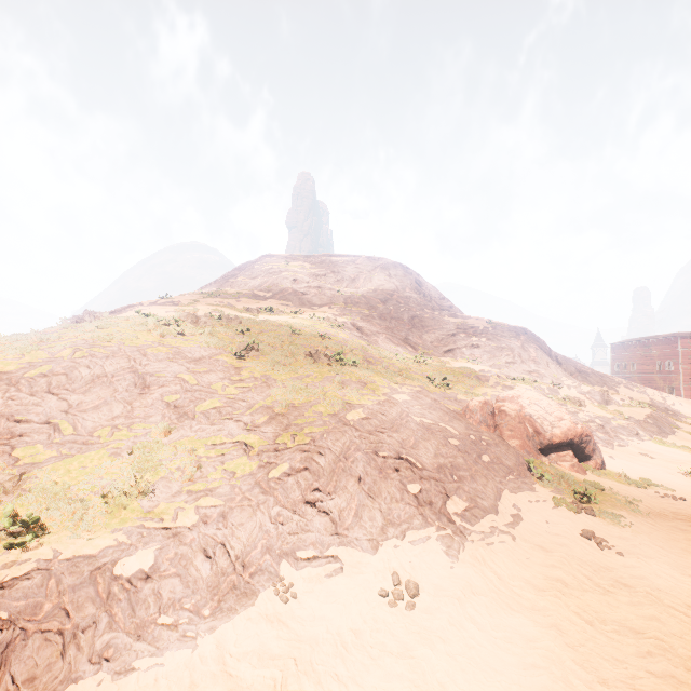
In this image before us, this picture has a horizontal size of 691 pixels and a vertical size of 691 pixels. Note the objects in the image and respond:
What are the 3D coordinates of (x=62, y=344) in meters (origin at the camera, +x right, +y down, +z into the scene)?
(-8.50, -0.02, 10.36)

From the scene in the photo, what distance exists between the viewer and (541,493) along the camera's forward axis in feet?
33.2

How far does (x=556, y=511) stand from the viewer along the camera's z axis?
368 inches

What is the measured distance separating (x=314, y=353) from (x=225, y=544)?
29.4 feet

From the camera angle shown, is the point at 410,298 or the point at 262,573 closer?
the point at 262,573

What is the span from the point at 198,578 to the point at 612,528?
32.9 feet

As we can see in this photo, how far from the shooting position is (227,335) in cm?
1535

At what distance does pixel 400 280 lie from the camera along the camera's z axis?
4812 cm

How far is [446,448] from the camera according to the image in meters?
10.5

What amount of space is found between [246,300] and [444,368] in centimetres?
1916

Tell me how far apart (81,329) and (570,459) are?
59.5 ft

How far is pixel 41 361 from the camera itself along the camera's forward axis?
9.66 meters

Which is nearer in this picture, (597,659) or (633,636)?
(597,659)

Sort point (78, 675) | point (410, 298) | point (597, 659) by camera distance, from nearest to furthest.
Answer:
point (78, 675)
point (597, 659)
point (410, 298)

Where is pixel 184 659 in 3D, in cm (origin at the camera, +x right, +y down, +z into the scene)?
(-217, 421, 464)

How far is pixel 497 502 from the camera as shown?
30.0 ft

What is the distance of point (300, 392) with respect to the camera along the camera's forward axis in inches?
438

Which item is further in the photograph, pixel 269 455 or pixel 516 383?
pixel 516 383

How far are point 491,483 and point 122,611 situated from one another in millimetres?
8915

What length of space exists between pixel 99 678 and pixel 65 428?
553 centimetres

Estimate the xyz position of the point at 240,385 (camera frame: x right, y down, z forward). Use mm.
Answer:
(-3378, 1299, 11086)

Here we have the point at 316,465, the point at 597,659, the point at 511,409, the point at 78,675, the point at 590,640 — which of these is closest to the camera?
the point at 78,675

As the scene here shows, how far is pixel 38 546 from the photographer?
520cm
